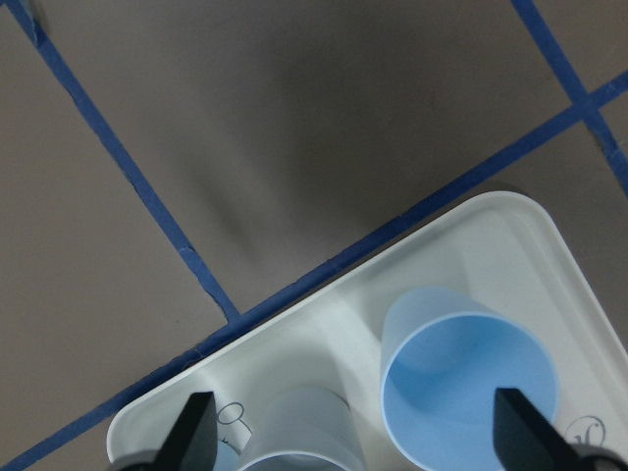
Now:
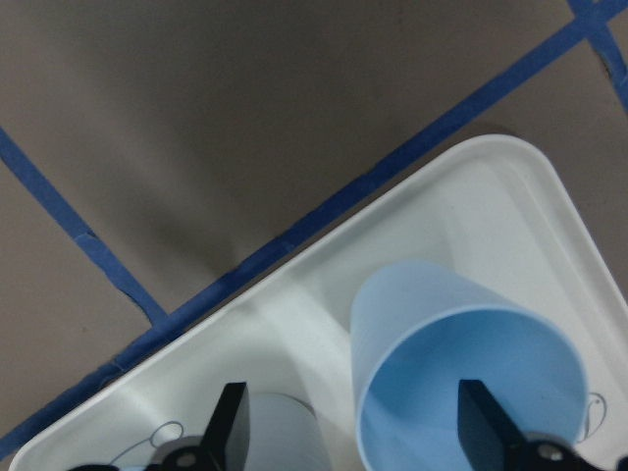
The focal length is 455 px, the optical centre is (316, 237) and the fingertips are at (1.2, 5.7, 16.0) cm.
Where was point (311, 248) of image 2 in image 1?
[355, 270]
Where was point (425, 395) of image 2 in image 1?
[438, 394]
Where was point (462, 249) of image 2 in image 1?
[477, 280]
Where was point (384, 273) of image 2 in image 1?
[411, 294]
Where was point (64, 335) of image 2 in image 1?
[161, 324]
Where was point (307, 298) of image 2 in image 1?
[349, 311]
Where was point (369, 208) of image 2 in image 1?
[403, 241]
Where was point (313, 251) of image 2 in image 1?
[357, 273]
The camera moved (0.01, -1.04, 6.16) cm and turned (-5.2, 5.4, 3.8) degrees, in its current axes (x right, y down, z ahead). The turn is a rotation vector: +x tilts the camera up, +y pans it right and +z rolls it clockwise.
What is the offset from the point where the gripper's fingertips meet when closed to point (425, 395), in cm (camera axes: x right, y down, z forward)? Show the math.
In image 1: (438, 394)
Lens distortion: small
Without the rotation = (438, 394) rotated by (5.2, -5.4, -3.8) degrees = (399, 340)
Parallax in y = 340 - 395 = -55 px
Pixels from centre = 340 - 237 = 103 px
Depth = (focal length * move down - pixels from centre * move ahead) / parallax = (455 * (-1.04) - 103 * 6.16) / (-55) = (-473.2 - 634.48) / (-55) = -1107.68 / (-55) = 20.1 cm
Right of the camera = (x - centre x) * depth / focal length = (425 - 316) * 20.1 / 455 = 4.8 cm
Down from the camera = (y - centre y) * depth / focal length = (395 - 237) * 20.1 / 455 = 7.0 cm
Offset = (right, down, depth) - fingertips = (4.8, 7.0, 20.1) - (1.2, 5.7, 16.0) = (3.6, 1.3, 4.1) cm
Is that point where the fingertips would close? no
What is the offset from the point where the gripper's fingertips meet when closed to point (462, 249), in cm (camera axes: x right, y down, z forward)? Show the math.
In image 1: (477, 280)
Lens distortion: small
Without the rotation = (477, 280) rotated by (5.2, -5.4, -3.8) degrees = (431, 229)
Parallax in x = 431 - 462 = -31 px
Pixels from centre = 431 - 316 = 115 px
Depth = (focal length * move right - pixels from centre * move ahead) / parallax = (455 * 0.01 - 115 * 6.16) / (-31) = (4.55 - 708.4) / (-31) = -703.85 / (-31) = 22.7 cm
Right of the camera = (x - centre x) * depth / focal length = (462 - 316) * 22.7 / 455 = 7.3 cm
Down from the camera = (y - centre y) * depth / focal length = (249 - 237) * 22.7 / 455 = 0.6 cm
Offset = (right, down, depth) - fingertips = (7.3, 0.6, 22.7) - (1.2, 5.7, 16.0) = (6.1, -5.1, 6.7) cm
Is that point where the fingertips would close? no
